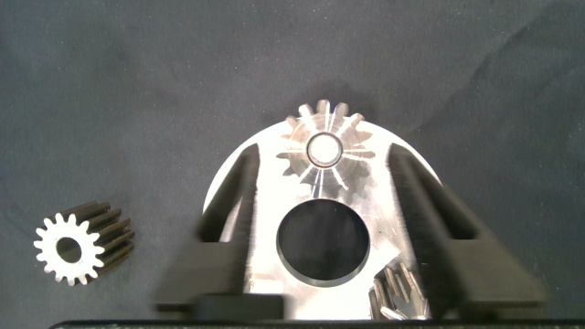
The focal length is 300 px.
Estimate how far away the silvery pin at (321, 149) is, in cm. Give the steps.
True size: about 1.4 cm
Edges: (306, 149), (342, 149)
Apparent size = 342 - 306 = 36 px
Depth = focal length * true size / apparent size = 300 * 1.4 / 36 = 11.7 cm
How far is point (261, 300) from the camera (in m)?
0.064
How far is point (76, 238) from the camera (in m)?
0.156
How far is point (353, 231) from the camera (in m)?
0.161
